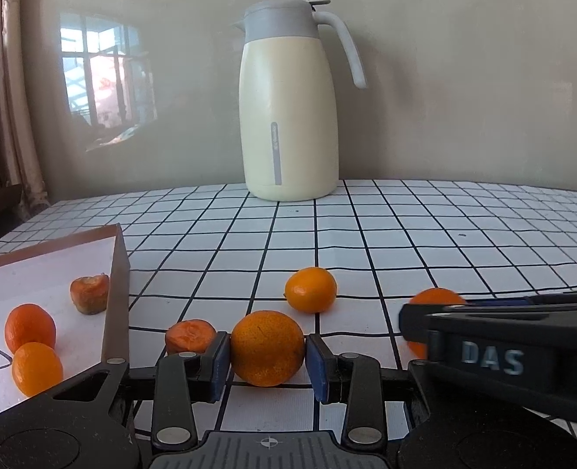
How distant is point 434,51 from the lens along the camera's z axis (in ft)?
1.457

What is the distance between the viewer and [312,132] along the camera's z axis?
0.392 m

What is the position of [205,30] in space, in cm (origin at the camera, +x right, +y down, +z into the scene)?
(-13.2, -34.6, 45.9)

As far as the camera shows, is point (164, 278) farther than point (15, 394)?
Yes

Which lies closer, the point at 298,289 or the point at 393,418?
the point at 393,418

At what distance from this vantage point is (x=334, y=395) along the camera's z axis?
96 mm

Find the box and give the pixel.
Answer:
(115, 293)

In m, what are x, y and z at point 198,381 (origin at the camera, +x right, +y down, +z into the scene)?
(-0.028, 0.046, 0.093)

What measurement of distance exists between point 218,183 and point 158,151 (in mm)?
129

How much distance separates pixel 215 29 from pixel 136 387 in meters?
0.546

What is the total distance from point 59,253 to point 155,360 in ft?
0.497

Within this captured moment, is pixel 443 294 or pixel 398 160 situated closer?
pixel 443 294

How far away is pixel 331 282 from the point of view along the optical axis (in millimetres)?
209

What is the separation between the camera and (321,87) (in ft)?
1.257

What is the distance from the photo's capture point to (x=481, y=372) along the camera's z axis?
0.066 meters

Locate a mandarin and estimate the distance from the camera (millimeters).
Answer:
(268, 348), 129 millimeters

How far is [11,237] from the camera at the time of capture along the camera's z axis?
0.392 meters

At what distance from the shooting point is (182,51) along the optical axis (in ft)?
1.554

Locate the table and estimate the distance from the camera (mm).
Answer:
(444, 232), 321 mm

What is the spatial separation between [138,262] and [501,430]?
0.309 m
